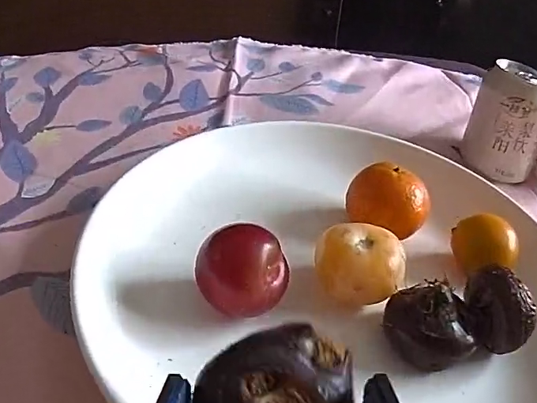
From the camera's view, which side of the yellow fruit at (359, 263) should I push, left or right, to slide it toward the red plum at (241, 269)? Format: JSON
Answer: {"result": "right"}
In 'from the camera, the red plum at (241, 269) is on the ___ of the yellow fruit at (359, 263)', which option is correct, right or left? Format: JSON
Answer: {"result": "left"}
